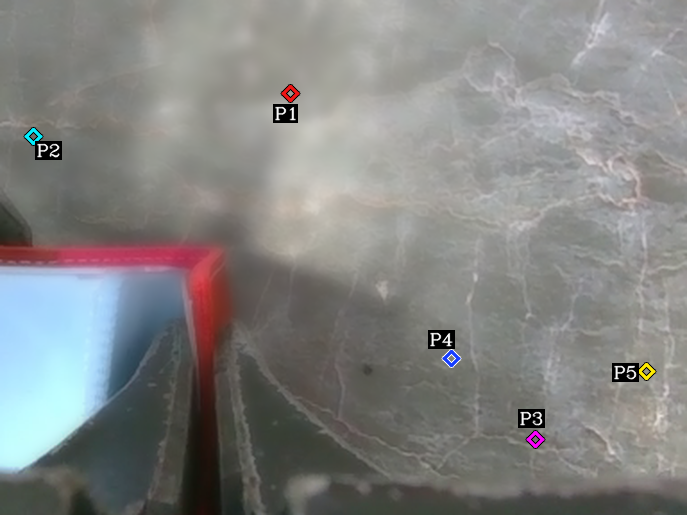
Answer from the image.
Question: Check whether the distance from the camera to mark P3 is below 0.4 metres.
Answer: Yes.

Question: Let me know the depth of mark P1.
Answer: 0.187 metres.

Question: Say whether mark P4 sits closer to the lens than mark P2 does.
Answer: Yes.

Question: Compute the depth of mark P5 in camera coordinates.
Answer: 0.166 metres.

